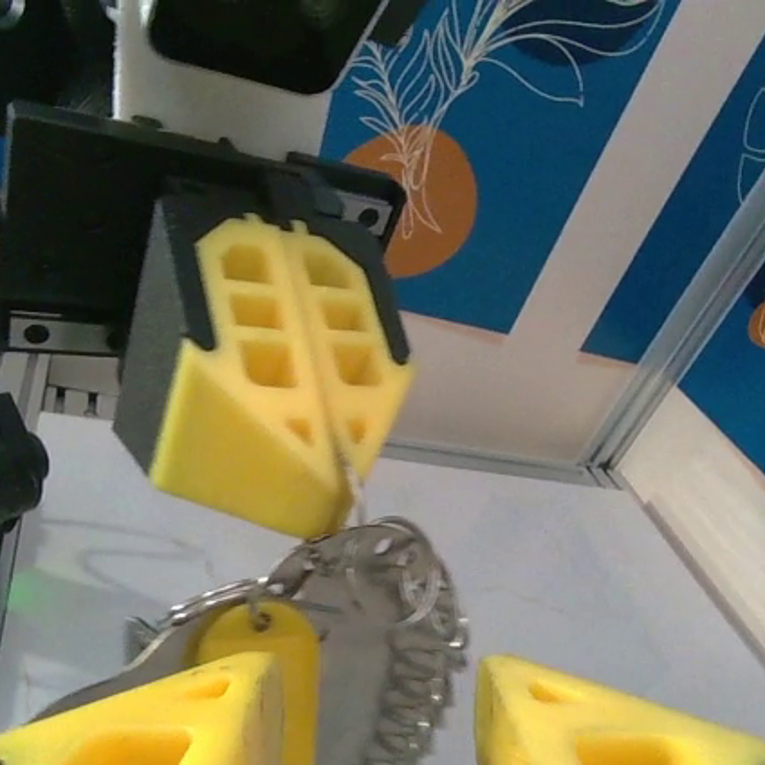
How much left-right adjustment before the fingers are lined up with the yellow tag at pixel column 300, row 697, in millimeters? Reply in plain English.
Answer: It comes to 14 mm left.
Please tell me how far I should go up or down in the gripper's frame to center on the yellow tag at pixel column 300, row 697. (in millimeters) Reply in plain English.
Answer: 30 mm down in the wrist view.
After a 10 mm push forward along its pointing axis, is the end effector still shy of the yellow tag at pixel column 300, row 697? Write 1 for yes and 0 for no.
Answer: 1
